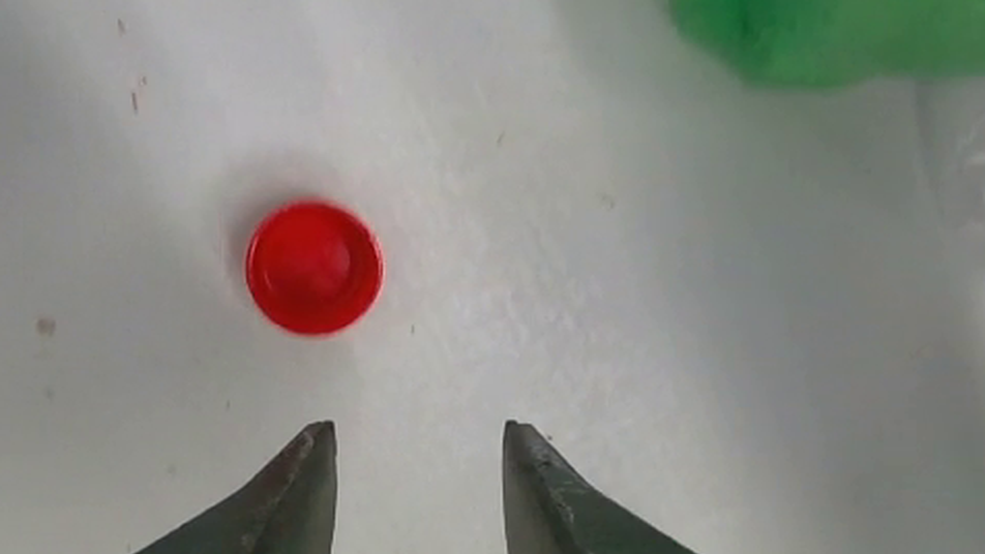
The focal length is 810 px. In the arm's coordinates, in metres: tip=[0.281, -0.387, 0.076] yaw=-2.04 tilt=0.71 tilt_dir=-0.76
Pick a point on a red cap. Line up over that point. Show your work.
Red cap: at (311, 259)
Spot straight below the gripper: (360, 362)
Error right in the picture ≈ -0.013 m
Error up in the picture ≈ 0.028 m
Picture right, in the arm's axes = (cos(yaw), sin(yaw)) = (cos(-2.04), sin(-2.04)) = (-0.452, -0.892)
Picture up, in the arm's axes = (-sin(yaw), cos(yaw)) = (0.892, -0.452)
Move = error right × picture right + error up × picture up = -0.013 × (-0.452, -0.892) + 0.028 × (0.892, -0.452) = (0.031, -0.001) m
Goal = tip + move = (0.281, -0.387) + (0.031, -0.001) = (0.312, -0.388) m
Length of the move = √(0.031² + (-0.001)²) = 0.031 m
Lined up before the move (within 0.02 m)? 0.031 ≥ 0.02, so no
